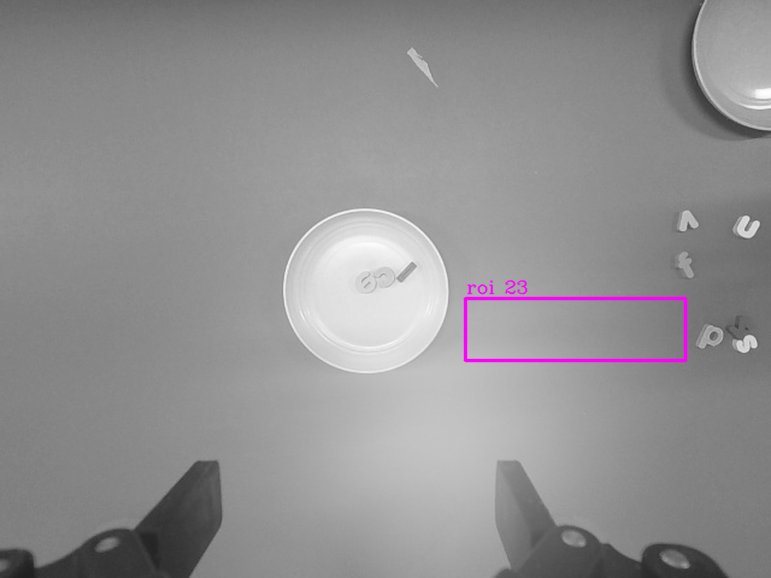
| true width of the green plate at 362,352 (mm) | 198 |
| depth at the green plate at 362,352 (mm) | 579 |
